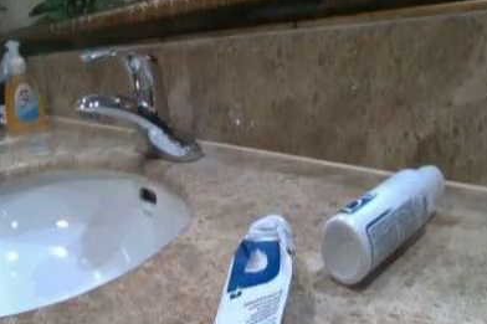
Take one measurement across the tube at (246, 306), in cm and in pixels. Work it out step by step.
True size ≈ 3.4 cm
Edges: (221, 303), (282, 312)
Size in pixels = √((282 - 221)² + (312 - 303)²) = 62 px
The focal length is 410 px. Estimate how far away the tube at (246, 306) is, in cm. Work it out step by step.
Depth = focal length · true size / size in pixels = 410 · 3.4 / 62 = 22.5 cm
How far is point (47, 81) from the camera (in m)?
1.055
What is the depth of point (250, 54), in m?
0.559
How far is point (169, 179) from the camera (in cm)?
55.4
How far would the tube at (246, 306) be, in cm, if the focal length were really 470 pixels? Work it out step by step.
Depth = focal length · true size / size in pixels = 470 · 3.4 / 62 = 25.8 cm
